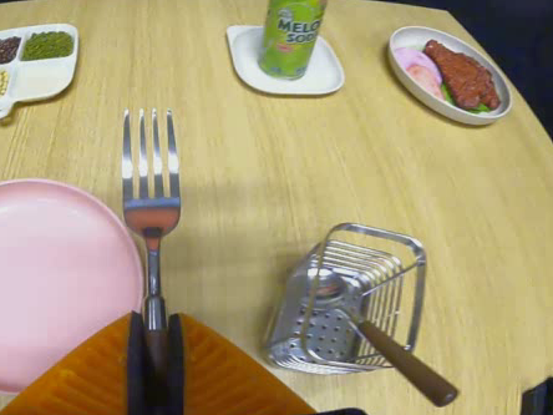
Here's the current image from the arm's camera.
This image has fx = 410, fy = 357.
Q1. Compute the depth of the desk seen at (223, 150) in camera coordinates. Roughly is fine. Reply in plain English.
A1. The camera depth at the desk seen at (223, 150) is 403 mm.

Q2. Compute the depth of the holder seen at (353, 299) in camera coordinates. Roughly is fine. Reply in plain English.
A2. The camera depth at the holder seen at (353, 299) is 323 mm.

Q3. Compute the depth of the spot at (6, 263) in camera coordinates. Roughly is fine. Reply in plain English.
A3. The camera depth at the spot at (6, 263) is 284 mm.

